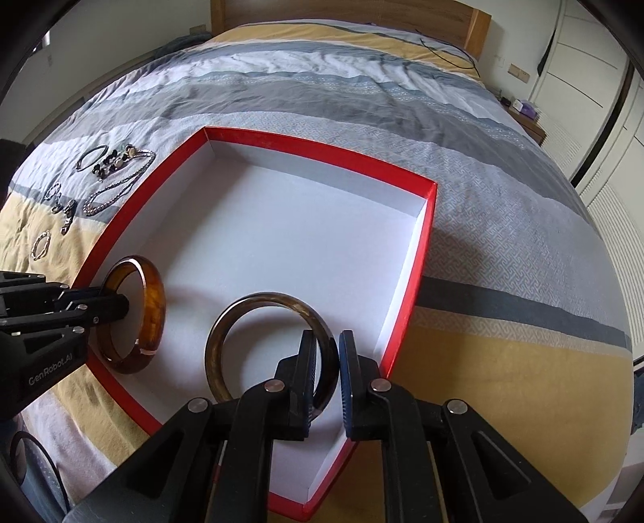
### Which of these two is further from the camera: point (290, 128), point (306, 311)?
point (290, 128)

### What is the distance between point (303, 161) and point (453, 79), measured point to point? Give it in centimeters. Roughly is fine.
92 cm

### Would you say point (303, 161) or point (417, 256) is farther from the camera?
point (303, 161)

